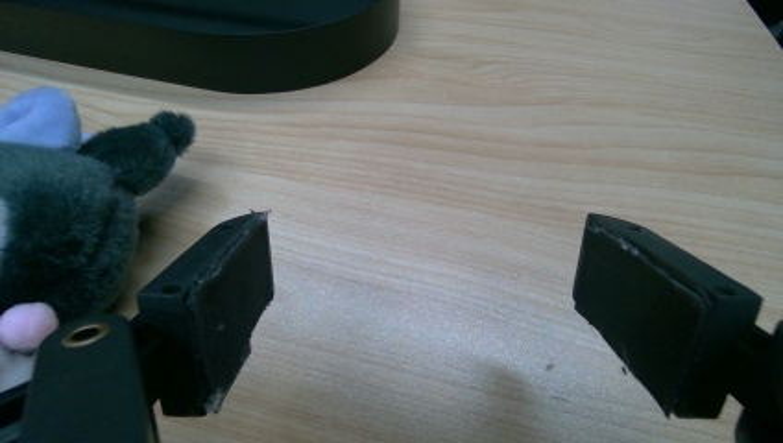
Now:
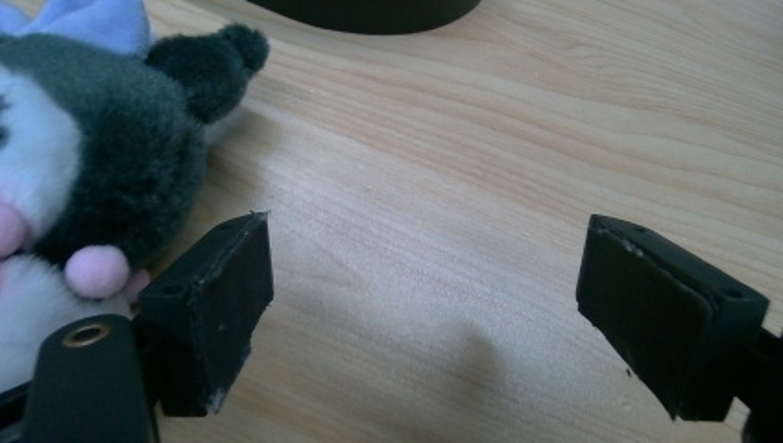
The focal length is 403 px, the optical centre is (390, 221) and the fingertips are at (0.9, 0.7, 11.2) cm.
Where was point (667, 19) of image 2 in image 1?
[567, 28]
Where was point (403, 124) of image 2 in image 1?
[321, 156]
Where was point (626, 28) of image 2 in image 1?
[529, 42]
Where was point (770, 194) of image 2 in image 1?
[685, 155]
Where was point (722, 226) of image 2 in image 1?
[639, 189]
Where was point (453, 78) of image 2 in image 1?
[366, 111]
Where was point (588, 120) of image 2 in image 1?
[496, 123]
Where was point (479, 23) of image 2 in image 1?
[389, 63]
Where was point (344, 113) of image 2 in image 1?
[267, 157]
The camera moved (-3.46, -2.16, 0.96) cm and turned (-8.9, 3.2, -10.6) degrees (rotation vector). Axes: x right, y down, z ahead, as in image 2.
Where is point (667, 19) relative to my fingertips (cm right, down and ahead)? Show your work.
Match in image 1: (567, 28)
Lens distortion: small
With the camera's turn undone = (567, 28) rotated by (8.9, -3.2, 10.6) degrees = (594, -11)
Disparity in x = 594 − 667 = -73 px
Pixels from centre = 594 − 390 = 204 px
Depth = (focal length × move right − pixels from centre × move ahead) ÷ disparity = (403 × (-3.46) − 204 × 0.96) ÷ (-73) = (-1394.38 − 195.84) ÷ (-73) = -1590.22 ÷ (-73) = 21.8 cm
Right of the camera ≈ 15.1 cm
Down from the camera ≈ -11.1 cm
From the fingertips = (right, down, depth) − fingertips = (15.1, -11.1, 21.8) − (0.9, 0.7, 11.2) = (14.2, -11.8, 10.6) cm
Would the fingertips close on that exact spot? no
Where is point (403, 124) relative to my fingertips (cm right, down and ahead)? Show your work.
Match in image 1: (321, 156)
Lens distortion: small
With the camera's turn undone = (321, 156) rotated by (8.9, -3.2, 10.6) degrees = (314, 74)
Disparity in x = 314 − 403 = -89 px
Pixels from centre = 314 − 390 = -76 px
Depth = (focal length × move right − pixels from centre × move ahead) ÷ disparity = (403 × (-3.46) − (-76) × 0.96) ÷ (-89) = (-1394.38 − (-72.96)) ÷ (-89) = -1321.42 ÷ (-89) = 14.8 cm
Right of the camera = (x − centre x) × depth ÷ focal length = (403 − 390) × 14.8 ÷ 403 = 0.5 cm
Down from the camera = (y − centre y) × depth ÷ focal length = (124 − 221) × 14.8 ÷ 403 = -3.6 cm
From the fingertips = (right, down, depth) − fingertips = (0.5, -3.6, 14.8) − (0.9, 0.7, 11.2) = (-0.4, -4.3, 3.6) cm
Would the fingertips close on that exact spot? no
